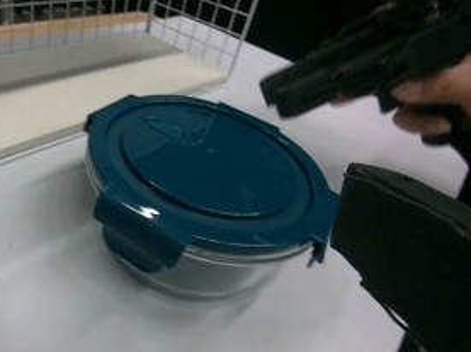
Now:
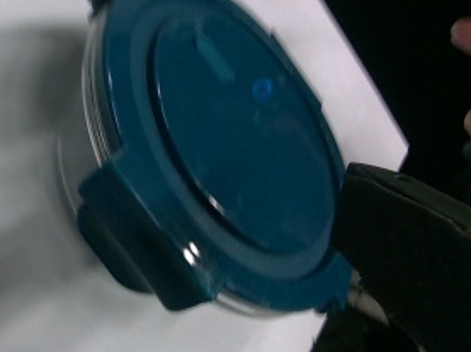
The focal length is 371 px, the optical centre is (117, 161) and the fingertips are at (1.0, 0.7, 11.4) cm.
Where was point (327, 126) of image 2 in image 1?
[288, 139]
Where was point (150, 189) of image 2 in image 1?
[130, 197]
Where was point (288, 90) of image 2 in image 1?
[237, 128]
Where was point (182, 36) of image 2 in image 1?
[142, 124]
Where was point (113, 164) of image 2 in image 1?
[104, 192]
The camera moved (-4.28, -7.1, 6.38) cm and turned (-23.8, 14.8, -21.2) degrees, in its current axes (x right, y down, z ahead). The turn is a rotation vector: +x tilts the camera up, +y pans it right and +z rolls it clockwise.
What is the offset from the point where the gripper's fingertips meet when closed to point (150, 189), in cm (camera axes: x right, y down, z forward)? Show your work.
Same point in image 1: (130, 197)
Lens distortion: small
With the camera's turn undone = (130, 197) rotated by (23.8, -14.8, 21.2) degrees = (47, 24)
Shift in y = 24 - 189 = -165 px
Pixels from centre = 24 - 161 = -137 px
Depth = (focal length * move down - pixels from centre * move ahead) / shift = (371 * (-7.1) - (-137) * 6.38) / (-165) = (-2634.1 - (-874.06)) / (-165) = -1760.04 / (-165) = 10.7 cm
Right of the camera = (x - centre x) * depth / focal length = (150 - 117) * 10.7 / 371 = 1.0 cm
Down from the camera = (y - centre y) * depth / focal length = (189 - 161) * 10.7 / 371 = 0.8 cm
From the fingertips = (right, down, depth) - fingertips = (1.0, 0.8, 10.7) - (1.0, 0.7, 11.4) = (0.0, 0.1, -0.7) cm
Is that point where the fingertips would close? yes
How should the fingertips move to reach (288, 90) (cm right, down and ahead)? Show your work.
Same point in image 1: (237, 128)
Lens distortion: small
With the camera's turn undone = (237, 128) rotated by (23.8, -14.8, 21.2) degrees = (179, -1)
Shift in x = 179 - 288 = -109 px
Pixels from centre = 179 - 117 = 62 px
Depth = (focal length * move right - pixels from centre * move ahead) / shift = (371 * (-4.28) - 62 * 6.38) / (-109) = (-1587.88 - 395.56) / (-109) = -1983.44 / (-109) = 18.2 cm
Right of the camera = (x - centre x) * depth / focal length = (288 - 117) * 18.2 / 371 = 8.4 cm
Down from the camera = (y - centre y) * depth / focal length = (90 - 161) * 18.2 / 371 = -3.5 cm
From the fingertips = (right, down, depth) - fingertips = (8.4, -3.5, 18.2) - (1.0, 0.7, 11.4) = (7.4, -4.2, 6.8) cm
Is that point where the fingertips would close? no
